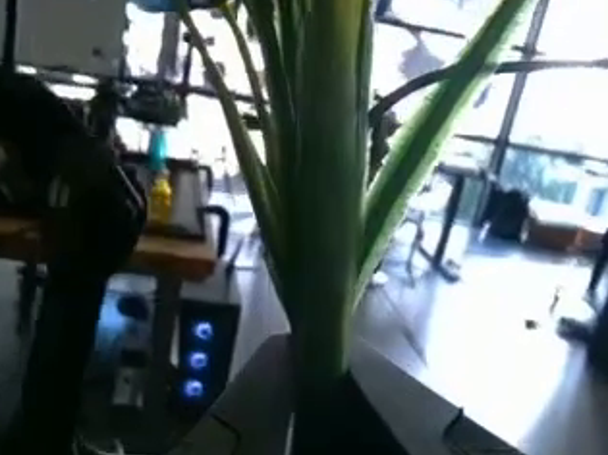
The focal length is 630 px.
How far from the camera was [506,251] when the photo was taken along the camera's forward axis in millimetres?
4902

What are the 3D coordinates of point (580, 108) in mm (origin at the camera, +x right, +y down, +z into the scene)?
(1921, -825, 4519)

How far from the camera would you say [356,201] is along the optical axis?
0.091m

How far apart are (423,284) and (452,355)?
1.067 metres

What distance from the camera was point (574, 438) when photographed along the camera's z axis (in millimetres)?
2760

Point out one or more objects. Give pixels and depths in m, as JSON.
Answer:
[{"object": "stems", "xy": [315, 149], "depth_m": 0.089}]

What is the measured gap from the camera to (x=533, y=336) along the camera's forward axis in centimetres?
379.8

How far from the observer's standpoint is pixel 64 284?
46.6cm

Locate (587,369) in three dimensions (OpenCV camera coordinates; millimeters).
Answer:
(1554, 783, 3484)

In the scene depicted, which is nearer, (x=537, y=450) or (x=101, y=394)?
(x=101, y=394)

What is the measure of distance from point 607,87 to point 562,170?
0.618m

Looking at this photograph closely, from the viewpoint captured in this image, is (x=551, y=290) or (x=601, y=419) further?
(x=551, y=290)

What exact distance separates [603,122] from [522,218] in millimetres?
845

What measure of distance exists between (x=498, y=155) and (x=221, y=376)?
315.0 centimetres

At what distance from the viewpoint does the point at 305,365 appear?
0.091m

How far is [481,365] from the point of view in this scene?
327.6cm

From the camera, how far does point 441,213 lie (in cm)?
477.3

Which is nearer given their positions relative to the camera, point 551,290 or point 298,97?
point 298,97
